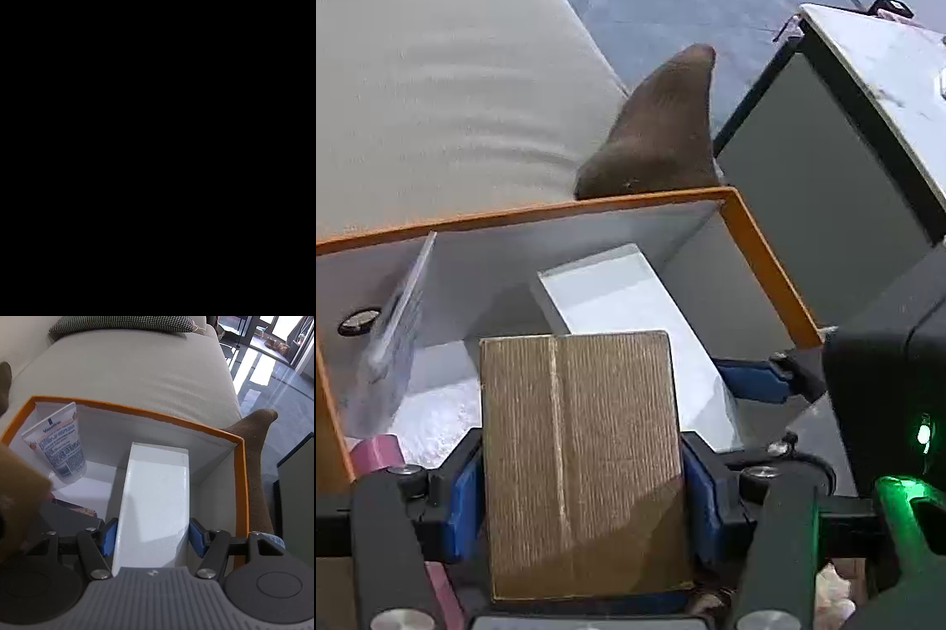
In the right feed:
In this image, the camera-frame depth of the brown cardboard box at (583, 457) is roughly 12.4 cm.
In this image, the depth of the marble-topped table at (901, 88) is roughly 73.2 cm.
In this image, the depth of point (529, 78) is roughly 44.3 cm.
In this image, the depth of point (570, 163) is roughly 42.3 cm.
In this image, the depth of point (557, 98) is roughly 44.7 cm.
